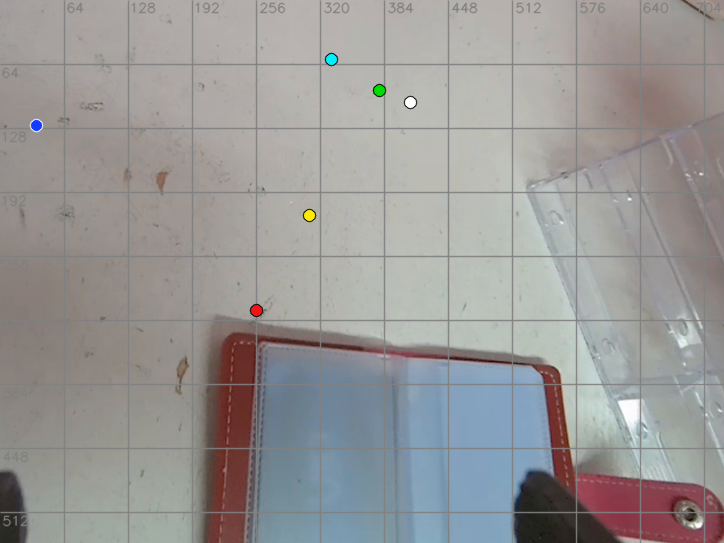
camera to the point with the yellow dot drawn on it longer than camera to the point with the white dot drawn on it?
no
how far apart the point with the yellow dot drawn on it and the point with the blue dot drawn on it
0.107 m
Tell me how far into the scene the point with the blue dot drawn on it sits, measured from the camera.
0.180 m
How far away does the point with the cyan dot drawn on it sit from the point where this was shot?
0.253 m
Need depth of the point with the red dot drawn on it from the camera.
0.215 m
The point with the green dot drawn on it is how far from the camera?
0.265 m
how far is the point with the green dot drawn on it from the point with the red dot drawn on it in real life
0.114 m
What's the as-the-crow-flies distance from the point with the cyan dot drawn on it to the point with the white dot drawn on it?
0.044 m
